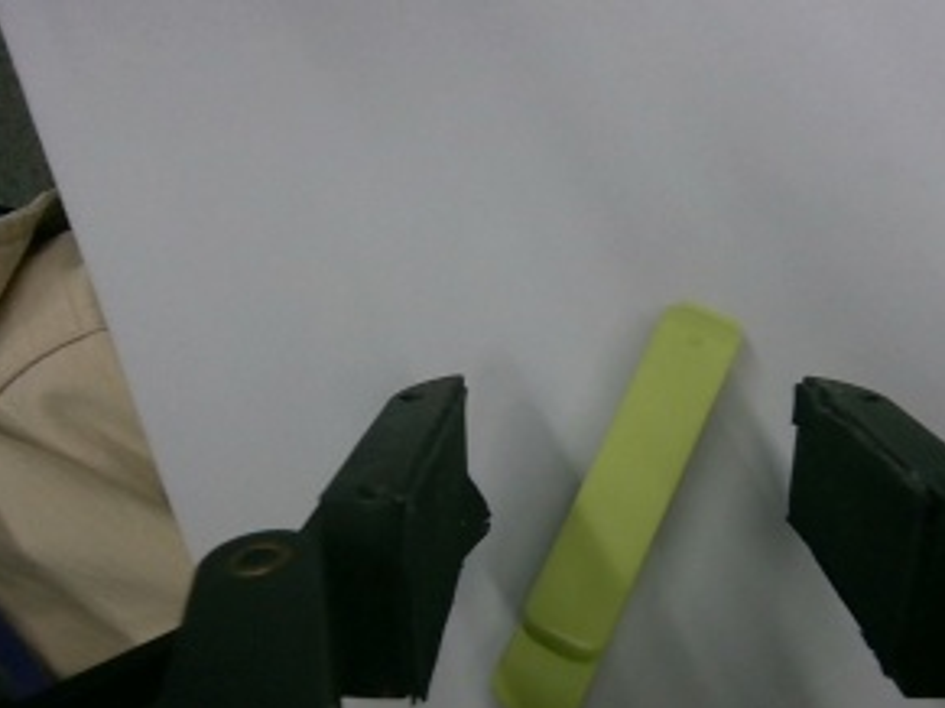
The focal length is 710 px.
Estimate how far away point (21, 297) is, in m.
0.19
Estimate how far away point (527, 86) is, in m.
0.14
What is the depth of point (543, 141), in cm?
13.2
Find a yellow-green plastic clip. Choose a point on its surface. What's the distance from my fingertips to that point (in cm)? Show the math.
Where the fingertips would meet: pixel (629, 429), depth ≈ 11.2 cm
Yellow-green plastic clip: pixel (621, 518), depth ≈ 11.0 cm
Ahead = object depth − fingertip depth = 11.0 − 11.2 = -0.2 cm
Right of the fingertips ≈ -0.1 cm
Down from the fingertips ≈ 1.4 cm
Straight-line distance = √(ahead² + right² + down²) = √((-0.2)² + (-0.1)² + 1.4²) = 1.4 cm
